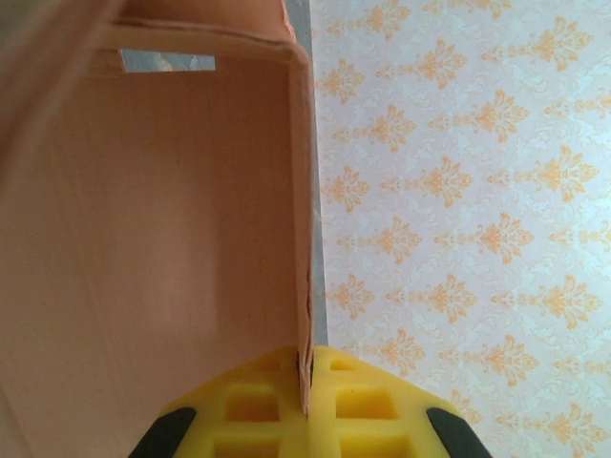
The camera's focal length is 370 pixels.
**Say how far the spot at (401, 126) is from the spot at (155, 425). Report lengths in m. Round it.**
about 0.46 m

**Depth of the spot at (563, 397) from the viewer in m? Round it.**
about 0.41 m

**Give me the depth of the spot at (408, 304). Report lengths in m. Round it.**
about 0.47 m

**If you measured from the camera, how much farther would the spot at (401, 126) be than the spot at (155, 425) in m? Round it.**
about 0.41 m

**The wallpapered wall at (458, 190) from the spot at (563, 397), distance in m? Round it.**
about 0.26 m

